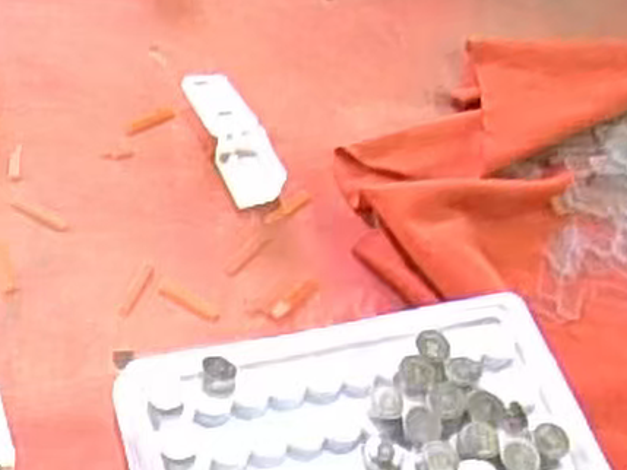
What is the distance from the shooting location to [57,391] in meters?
0.336

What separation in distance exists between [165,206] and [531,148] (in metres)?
0.138

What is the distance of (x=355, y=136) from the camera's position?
16.82 inches

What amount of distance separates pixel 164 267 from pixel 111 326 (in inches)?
1.20

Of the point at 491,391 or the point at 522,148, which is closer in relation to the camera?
the point at 491,391

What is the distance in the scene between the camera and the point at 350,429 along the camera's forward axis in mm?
326

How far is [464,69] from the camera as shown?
46.2 cm

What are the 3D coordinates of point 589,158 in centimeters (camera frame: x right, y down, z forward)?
(9.9, -2.8, 44.1)

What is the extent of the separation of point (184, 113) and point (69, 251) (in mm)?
77

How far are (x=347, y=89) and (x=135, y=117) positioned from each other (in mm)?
87

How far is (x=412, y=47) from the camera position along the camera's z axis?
46.6cm

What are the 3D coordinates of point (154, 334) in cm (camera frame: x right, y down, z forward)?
(-5.3, 3.3, 35.8)

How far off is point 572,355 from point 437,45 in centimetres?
14.5

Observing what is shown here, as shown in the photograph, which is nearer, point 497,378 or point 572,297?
point 497,378

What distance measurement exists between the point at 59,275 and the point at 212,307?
0.176 feet

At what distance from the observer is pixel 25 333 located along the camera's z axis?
34.6 centimetres

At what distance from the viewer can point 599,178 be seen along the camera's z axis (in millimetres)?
438

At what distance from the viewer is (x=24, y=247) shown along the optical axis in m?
0.366

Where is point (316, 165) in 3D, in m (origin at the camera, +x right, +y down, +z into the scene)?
(0.000, -0.025, 0.415)

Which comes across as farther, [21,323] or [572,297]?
[572,297]

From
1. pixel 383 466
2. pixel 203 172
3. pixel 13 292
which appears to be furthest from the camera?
pixel 203 172

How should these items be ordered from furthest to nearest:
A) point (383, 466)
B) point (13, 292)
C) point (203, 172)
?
1. point (203, 172)
2. point (13, 292)
3. point (383, 466)

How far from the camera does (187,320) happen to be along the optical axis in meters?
0.365
